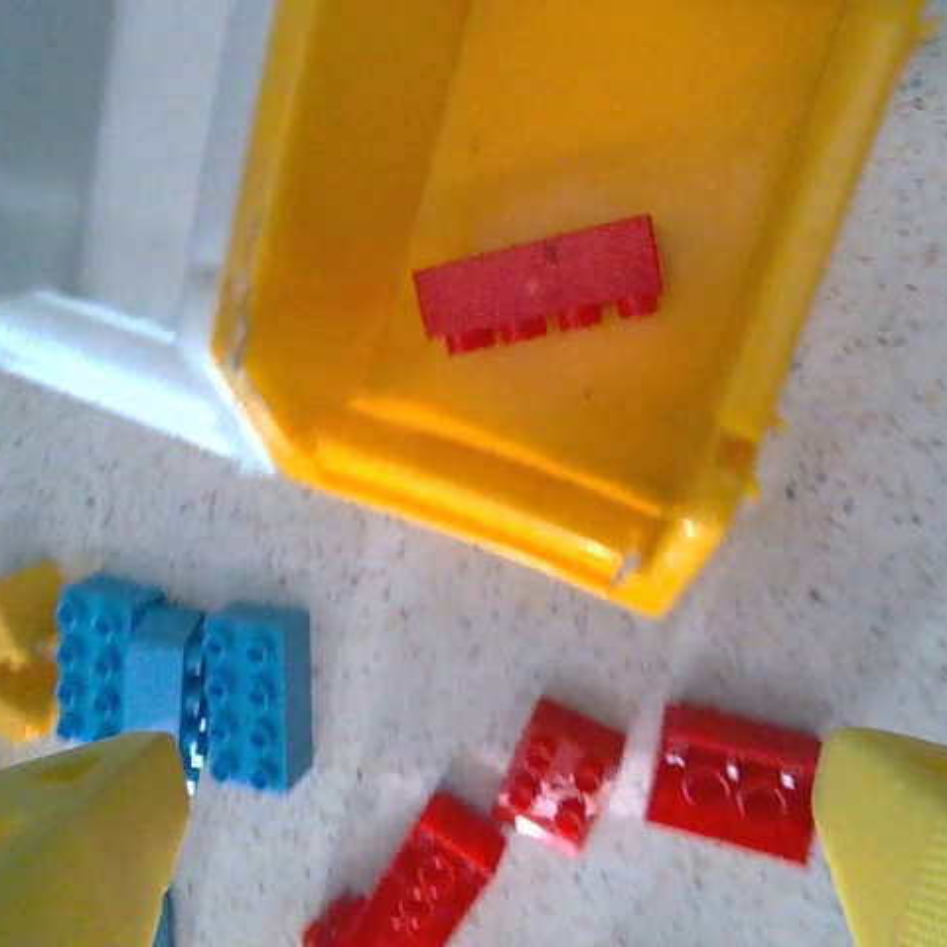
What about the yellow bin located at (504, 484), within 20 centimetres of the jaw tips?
Yes

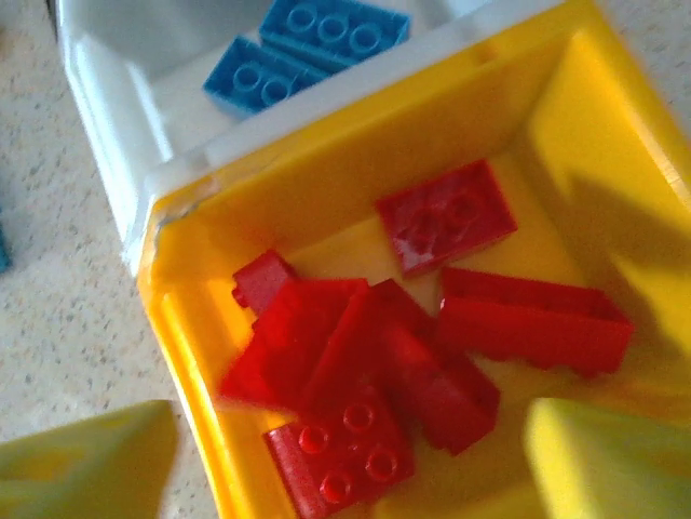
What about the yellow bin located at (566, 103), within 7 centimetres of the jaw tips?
No

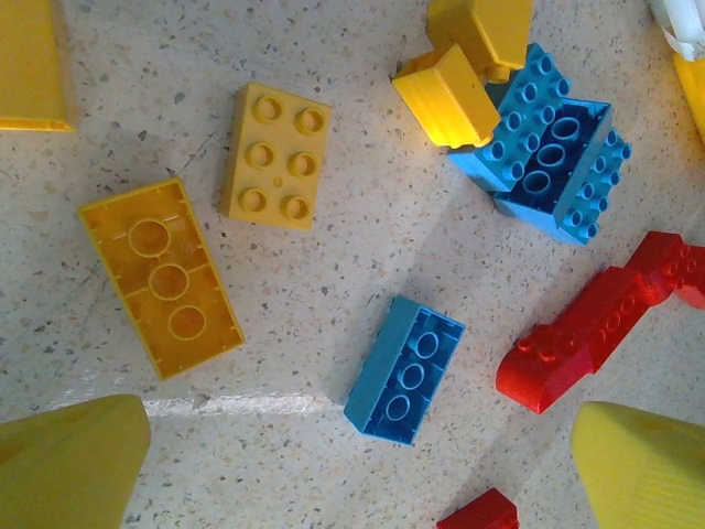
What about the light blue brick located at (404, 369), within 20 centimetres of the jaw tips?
Yes

